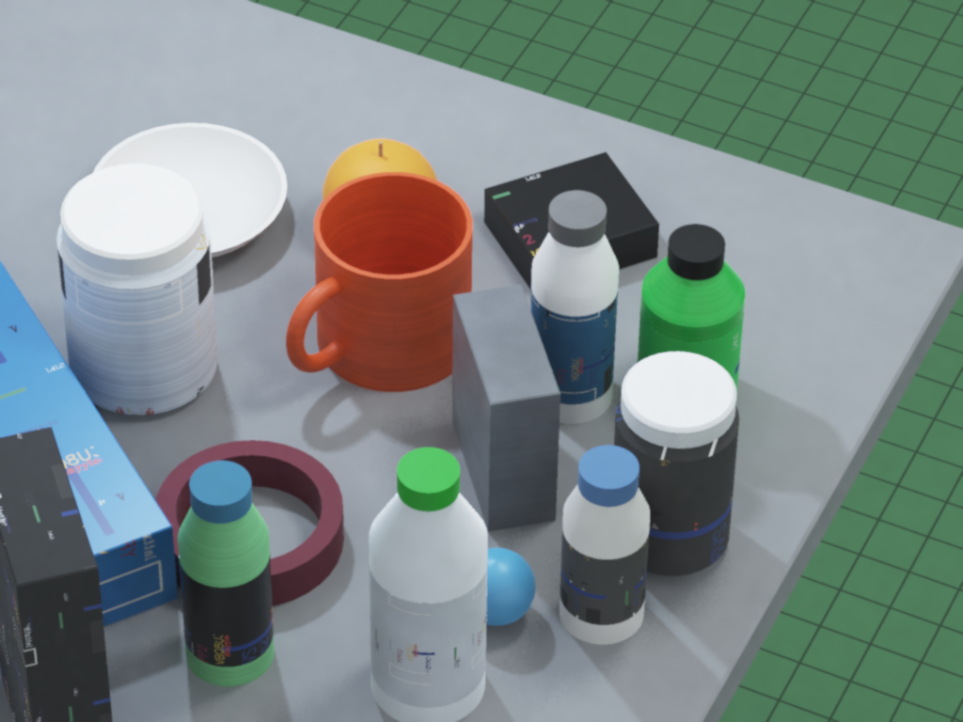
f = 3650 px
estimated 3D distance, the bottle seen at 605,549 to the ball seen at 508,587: 0.06 meters
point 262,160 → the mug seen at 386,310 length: 0.19 meters
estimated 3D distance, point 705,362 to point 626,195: 0.24 meters
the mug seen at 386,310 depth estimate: 1.95 meters
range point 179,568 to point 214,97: 0.39 meters
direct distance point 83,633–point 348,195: 0.38 meters
